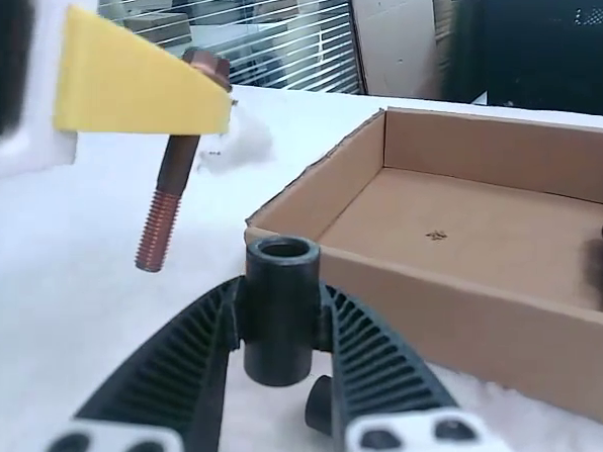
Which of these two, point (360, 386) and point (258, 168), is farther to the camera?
point (258, 168)

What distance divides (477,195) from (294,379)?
195mm

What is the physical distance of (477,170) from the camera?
0.279 metres

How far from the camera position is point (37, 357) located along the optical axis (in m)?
0.204

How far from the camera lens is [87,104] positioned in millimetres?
90

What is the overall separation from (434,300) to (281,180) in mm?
185

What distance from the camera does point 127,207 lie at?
1.038ft

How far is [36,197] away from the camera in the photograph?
1.139 ft

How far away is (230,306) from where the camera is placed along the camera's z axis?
0.363 ft

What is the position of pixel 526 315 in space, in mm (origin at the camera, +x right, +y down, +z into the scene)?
(71, 28, 143)

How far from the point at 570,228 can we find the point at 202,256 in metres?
0.196

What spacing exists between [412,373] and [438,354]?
0.093 m

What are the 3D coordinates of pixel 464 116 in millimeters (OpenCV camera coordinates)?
(96, -64, 267)

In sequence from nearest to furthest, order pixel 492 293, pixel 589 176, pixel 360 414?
pixel 360 414 < pixel 492 293 < pixel 589 176

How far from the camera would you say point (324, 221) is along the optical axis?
0.256 m

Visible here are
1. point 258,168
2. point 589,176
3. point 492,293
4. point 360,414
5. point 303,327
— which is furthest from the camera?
point 258,168

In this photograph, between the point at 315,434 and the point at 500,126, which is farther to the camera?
the point at 500,126

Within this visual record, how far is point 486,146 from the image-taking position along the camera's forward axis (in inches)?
10.55

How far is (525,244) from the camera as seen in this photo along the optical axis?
0.230 m

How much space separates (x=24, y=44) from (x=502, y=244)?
0.218 m

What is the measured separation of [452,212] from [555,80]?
500 mm

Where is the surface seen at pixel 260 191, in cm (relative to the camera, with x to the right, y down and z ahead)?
(-2.8, -2.4, 31.5)

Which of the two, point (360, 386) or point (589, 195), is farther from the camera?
point (589, 195)
